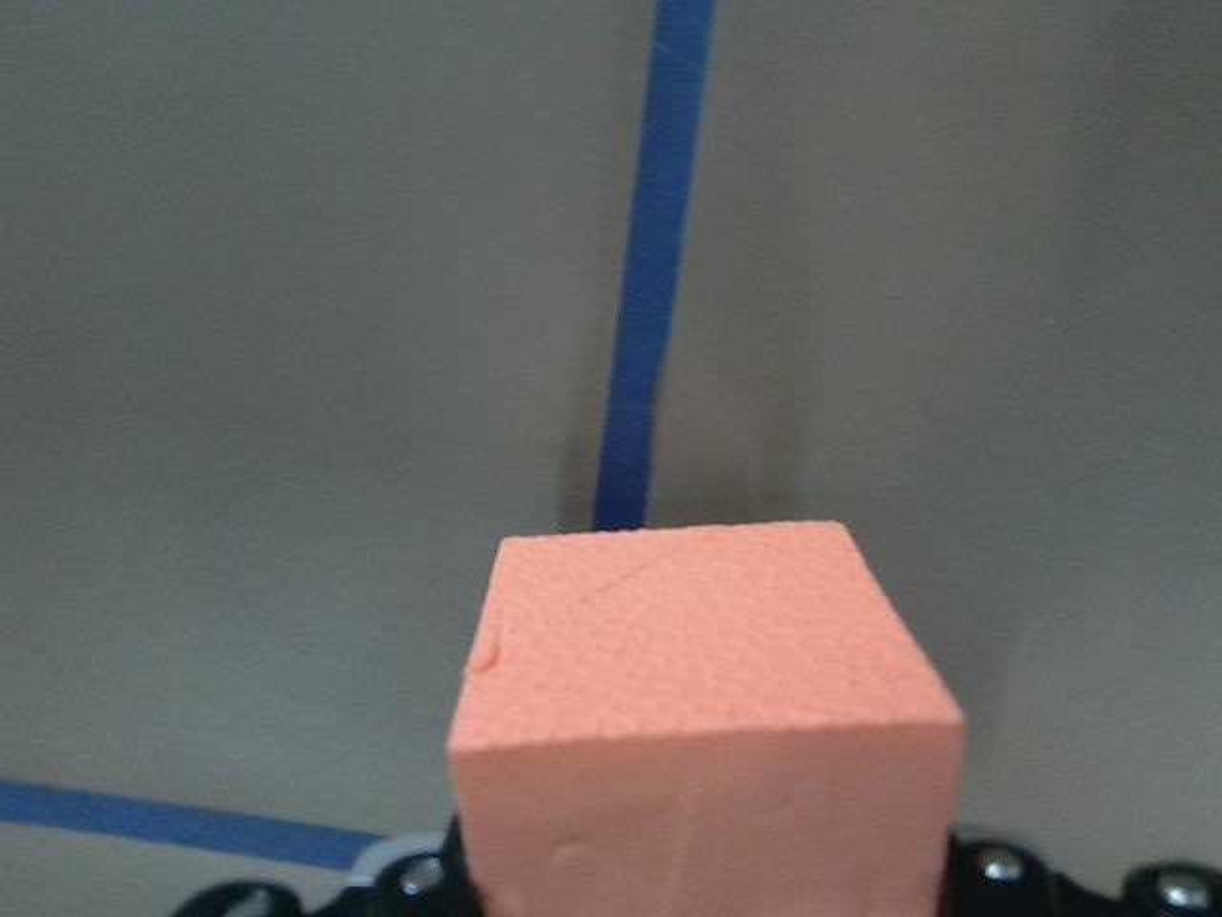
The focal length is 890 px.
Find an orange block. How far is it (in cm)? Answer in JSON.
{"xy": [707, 726], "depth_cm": 10.2}
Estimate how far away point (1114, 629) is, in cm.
17.5
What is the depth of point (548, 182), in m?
0.16
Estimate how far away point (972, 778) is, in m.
0.18
